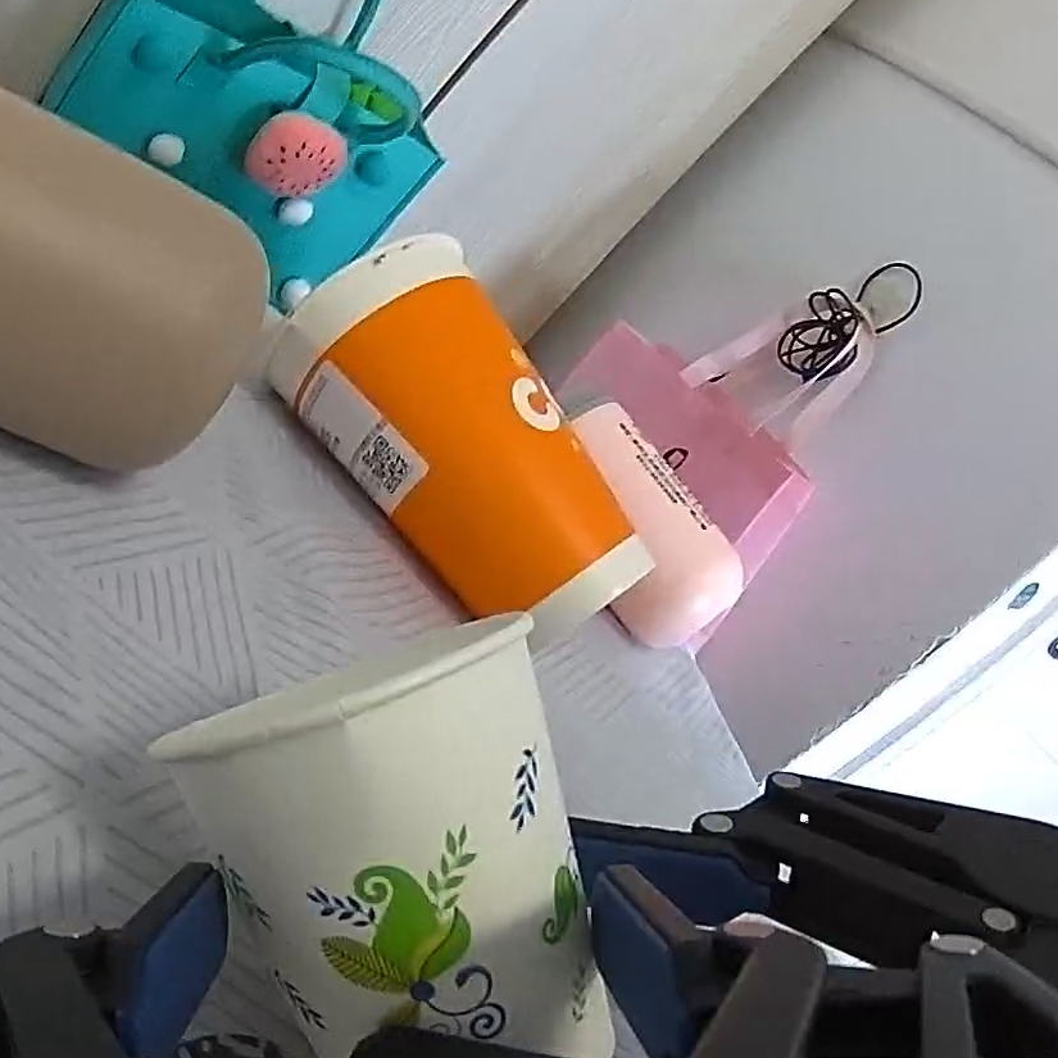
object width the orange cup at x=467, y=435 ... 6.7 cm
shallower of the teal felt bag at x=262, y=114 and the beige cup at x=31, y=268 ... The beige cup
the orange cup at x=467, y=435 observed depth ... 28.8 cm
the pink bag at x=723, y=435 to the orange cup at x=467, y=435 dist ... 68.1 cm
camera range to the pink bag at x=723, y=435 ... 88.1 cm
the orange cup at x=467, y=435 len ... 13.1 cm
